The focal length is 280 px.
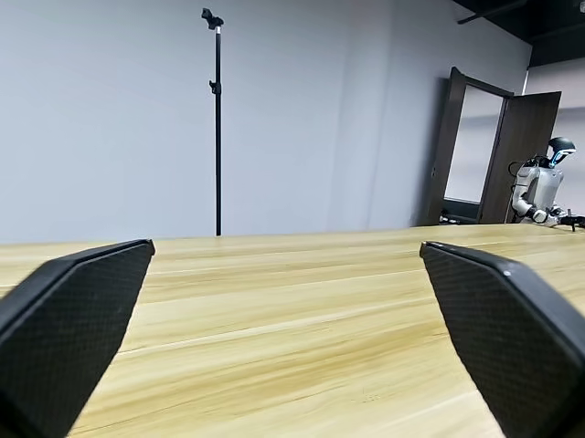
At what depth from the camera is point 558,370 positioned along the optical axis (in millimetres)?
44

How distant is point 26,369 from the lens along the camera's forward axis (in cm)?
4.7

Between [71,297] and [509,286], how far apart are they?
0.301 ft

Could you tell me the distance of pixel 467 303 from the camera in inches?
2.77

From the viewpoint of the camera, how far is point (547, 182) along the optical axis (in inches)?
60.50

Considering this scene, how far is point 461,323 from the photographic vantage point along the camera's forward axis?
7.3 cm

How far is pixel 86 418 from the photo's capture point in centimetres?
29.8

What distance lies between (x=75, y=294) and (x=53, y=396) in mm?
20

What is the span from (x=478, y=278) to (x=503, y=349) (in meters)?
0.016

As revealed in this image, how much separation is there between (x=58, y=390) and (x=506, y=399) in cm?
8.9

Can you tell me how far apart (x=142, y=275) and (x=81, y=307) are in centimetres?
3.0

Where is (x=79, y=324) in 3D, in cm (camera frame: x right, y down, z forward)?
(-4.7, 2.0, 6.0)

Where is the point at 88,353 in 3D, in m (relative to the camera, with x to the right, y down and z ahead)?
(-0.046, 0.027, 0.062)

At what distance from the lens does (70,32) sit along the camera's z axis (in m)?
1.503

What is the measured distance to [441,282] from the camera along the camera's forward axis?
0.274ft

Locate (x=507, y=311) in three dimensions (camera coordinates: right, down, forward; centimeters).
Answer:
(4.3, 1.6, 5.7)

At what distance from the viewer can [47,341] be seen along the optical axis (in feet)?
0.168

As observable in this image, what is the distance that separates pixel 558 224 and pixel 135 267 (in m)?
1.998
